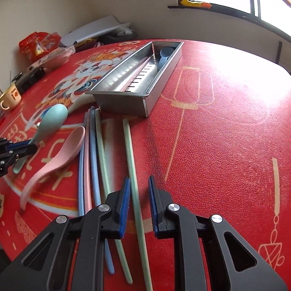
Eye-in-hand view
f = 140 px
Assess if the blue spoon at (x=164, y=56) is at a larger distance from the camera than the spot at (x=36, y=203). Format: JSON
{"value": true}
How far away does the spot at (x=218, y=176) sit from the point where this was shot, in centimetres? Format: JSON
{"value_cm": 12.3}
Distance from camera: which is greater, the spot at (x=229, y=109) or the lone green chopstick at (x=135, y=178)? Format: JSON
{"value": "spot at (x=229, y=109)"}
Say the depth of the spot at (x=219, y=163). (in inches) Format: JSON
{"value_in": 5.1}
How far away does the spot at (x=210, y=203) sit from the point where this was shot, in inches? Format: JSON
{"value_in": 4.3}
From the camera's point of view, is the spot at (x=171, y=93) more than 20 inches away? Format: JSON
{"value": false}
